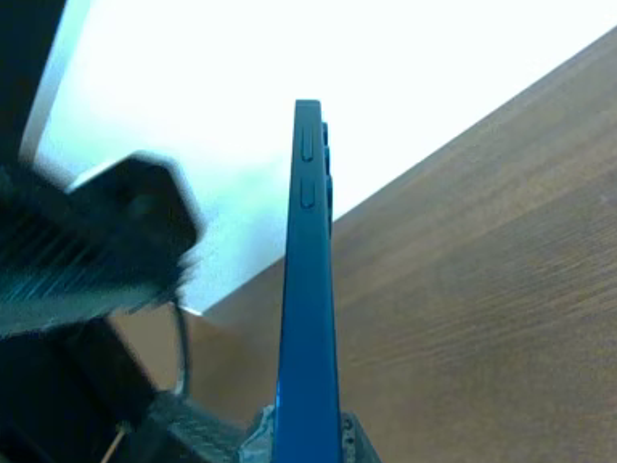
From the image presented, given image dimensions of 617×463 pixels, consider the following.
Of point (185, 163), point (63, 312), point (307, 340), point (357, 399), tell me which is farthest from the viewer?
point (185, 163)

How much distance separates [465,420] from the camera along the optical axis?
0.366 m

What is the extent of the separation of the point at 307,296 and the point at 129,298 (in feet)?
0.141

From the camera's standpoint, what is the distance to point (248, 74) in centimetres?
54.0

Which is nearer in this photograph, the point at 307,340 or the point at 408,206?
the point at 307,340

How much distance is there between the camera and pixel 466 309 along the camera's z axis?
0.420 m

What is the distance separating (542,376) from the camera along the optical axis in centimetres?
33.1

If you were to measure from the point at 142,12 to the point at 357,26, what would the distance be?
20.6 cm

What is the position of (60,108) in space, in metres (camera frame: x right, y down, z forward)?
(-0.294, -0.146, 0.624)

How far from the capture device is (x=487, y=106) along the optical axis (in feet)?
1.702

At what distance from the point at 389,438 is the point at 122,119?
0.462 m

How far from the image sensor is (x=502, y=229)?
0.433 metres

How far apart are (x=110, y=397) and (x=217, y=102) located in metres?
0.431

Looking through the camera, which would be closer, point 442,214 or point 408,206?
point 442,214

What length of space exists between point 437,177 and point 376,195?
0.354 feet

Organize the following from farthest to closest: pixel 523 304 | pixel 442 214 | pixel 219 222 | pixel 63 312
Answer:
1. pixel 219 222
2. pixel 442 214
3. pixel 523 304
4. pixel 63 312

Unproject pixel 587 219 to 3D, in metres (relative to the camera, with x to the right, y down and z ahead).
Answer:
(0.198, -0.008, 0.365)

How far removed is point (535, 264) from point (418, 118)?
221mm

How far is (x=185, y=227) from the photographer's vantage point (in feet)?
0.773

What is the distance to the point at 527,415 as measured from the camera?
0.326m

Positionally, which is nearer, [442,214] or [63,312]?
[63,312]

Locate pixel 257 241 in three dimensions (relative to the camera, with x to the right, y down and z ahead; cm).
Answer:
(-7.4, 1.6, 77.5)

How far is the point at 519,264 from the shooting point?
398 mm
